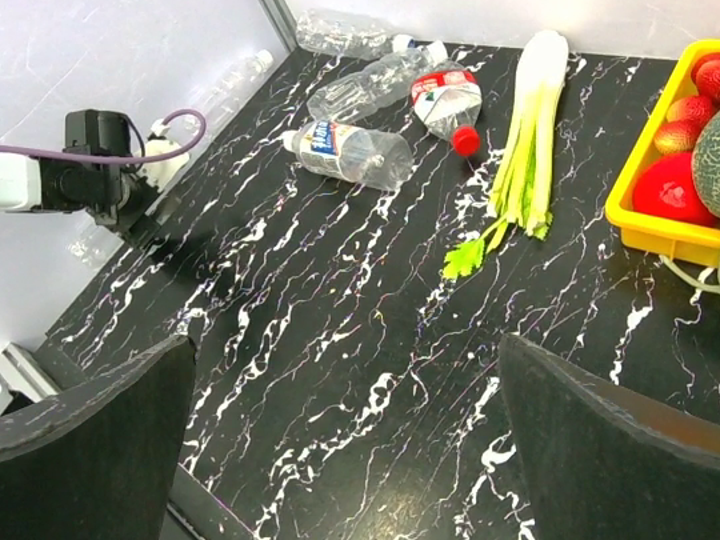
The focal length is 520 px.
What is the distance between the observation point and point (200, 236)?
77.2cm

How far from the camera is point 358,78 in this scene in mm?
745

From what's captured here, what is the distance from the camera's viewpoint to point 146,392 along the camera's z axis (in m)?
0.111

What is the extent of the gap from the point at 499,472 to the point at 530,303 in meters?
0.169

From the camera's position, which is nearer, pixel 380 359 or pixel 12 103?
pixel 380 359

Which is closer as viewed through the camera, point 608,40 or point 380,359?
point 380,359

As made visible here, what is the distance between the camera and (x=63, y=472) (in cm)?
8.0

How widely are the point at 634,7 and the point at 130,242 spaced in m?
0.710

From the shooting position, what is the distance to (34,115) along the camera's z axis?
2.392ft

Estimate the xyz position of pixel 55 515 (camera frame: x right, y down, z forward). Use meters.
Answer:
(-0.046, 0.037, 0.077)

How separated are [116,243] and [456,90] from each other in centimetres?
57.3

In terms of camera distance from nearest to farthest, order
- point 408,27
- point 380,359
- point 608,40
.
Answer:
point 380,359 → point 608,40 → point 408,27

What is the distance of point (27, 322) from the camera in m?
0.810

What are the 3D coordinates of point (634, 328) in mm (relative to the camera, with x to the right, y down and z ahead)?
(249, 53, 472)

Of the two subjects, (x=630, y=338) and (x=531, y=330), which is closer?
(x=630, y=338)

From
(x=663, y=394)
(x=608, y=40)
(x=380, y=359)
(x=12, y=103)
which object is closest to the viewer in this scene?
(x=663, y=394)

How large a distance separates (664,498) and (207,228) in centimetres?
76.4

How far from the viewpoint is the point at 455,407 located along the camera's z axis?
492 mm

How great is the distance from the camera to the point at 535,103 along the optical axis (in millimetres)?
637

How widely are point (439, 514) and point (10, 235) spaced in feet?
2.315

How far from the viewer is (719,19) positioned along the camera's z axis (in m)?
0.565

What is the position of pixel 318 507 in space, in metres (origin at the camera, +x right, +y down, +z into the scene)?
(-0.040, 0.224, 0.486)

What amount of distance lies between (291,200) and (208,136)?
267 mm
